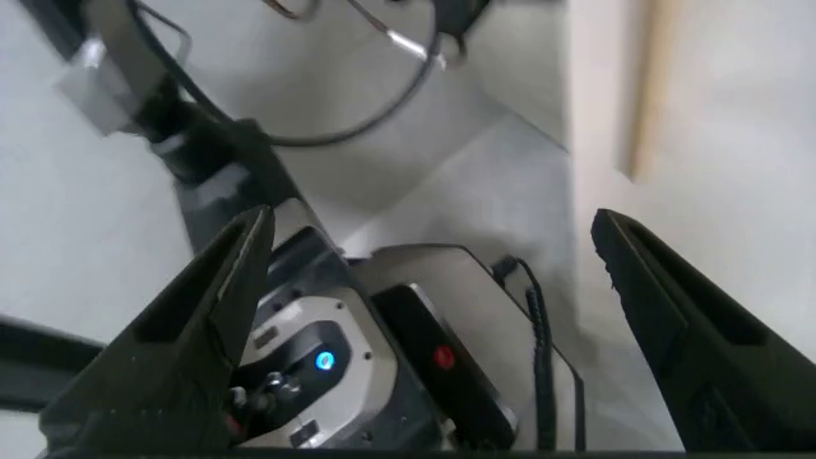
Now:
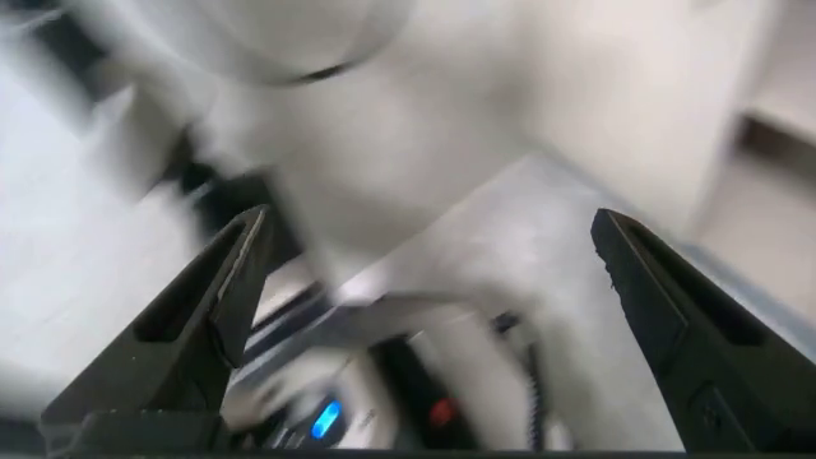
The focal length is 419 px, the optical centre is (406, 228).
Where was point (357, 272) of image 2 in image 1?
[352, 228]
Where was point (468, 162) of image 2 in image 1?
[458, 114]
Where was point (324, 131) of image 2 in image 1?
[307, 84]
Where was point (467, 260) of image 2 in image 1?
[462, 213]
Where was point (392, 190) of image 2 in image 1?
[381, 146]
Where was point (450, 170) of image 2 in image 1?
[440, 123]
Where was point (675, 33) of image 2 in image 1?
out of view
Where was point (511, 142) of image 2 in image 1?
[502, 91]
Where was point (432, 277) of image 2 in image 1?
[428, 232]
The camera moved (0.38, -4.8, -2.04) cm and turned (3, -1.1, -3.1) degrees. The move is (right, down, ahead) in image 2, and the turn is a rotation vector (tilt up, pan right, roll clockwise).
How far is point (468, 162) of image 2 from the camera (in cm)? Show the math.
Match in image 1: (458, 114)
Lens distortion: small
With the camera's turn undone = (458, 114) rotated by (-3, 1.1, 3.1) degrees = (471, 140)
Parallax in y = 140 - 162 = -22 px
Pixels from centre = 140 - 228 = -88 px
Depth = (focal length * move down - pixels from centre * move ahead) / parallax = (419 * (-4.8) - (-88) * (-2.04)) / (-22) = (-2011.2 - 179.52) / (-22) = -2190.72 / (-22) = 99.6 cm
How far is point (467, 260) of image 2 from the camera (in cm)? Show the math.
Match in image 1: (462, 213)
Lens distortion: small
With the camera's turn undone = (462, 213) rotated by (-3, 1.1, 3.1) degrees = (470, 238)
Parallax in y = 238 - 260 = -22 px
Pixels from centre = 238 - 228 = 10 px
Depth = (focal length * move down - pixels from centre * move ahead) / parallax = (419 * (-4.8) - 10 * (-2.04)) / (-22) = (-2011.2 - (-20.4)) / (-22) = -1990.8 / (-22) = 90.5 cm
